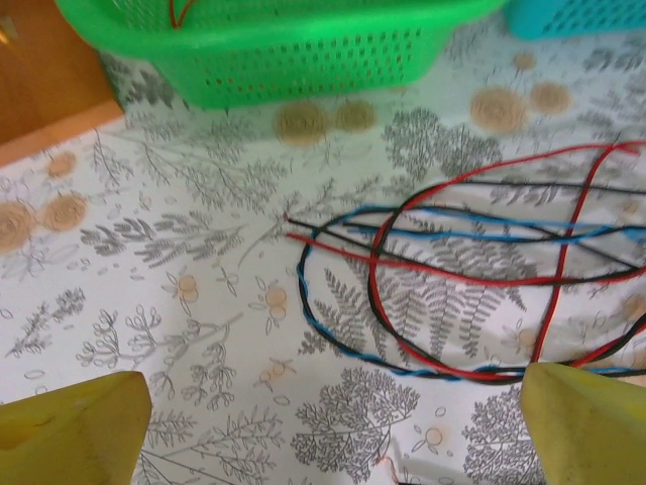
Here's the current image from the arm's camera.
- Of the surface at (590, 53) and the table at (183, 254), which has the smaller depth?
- Going with the table at (183, 254).
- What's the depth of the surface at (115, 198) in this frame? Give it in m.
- 0.272 metres.
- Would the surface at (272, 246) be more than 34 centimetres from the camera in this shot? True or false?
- False.
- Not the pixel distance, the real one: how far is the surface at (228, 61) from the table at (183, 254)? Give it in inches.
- About 4.8 inches apart.
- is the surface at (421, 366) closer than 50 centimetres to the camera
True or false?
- True.
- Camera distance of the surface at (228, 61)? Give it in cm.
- 23.1 centimetres or so.
